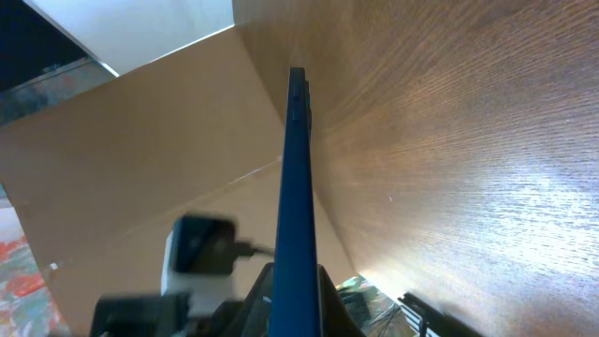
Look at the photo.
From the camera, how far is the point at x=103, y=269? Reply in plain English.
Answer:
Approximately 80.5 cm.
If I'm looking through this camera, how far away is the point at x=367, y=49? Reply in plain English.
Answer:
It's about 30.8 cm away.
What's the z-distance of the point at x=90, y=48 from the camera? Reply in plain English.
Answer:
Roughly 71.3 cm.
